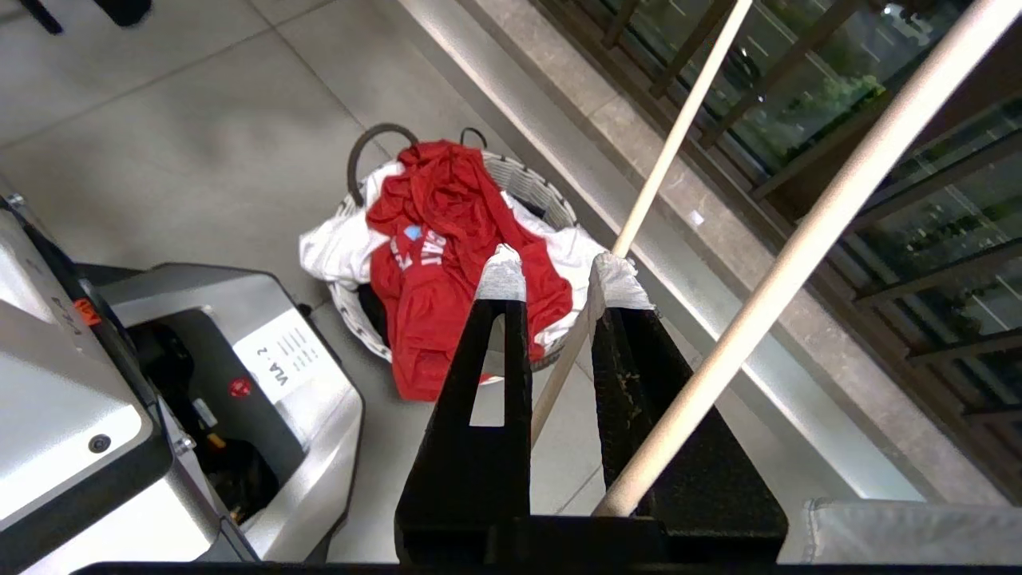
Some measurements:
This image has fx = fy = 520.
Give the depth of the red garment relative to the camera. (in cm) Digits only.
71.7
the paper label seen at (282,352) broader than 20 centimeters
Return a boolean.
false
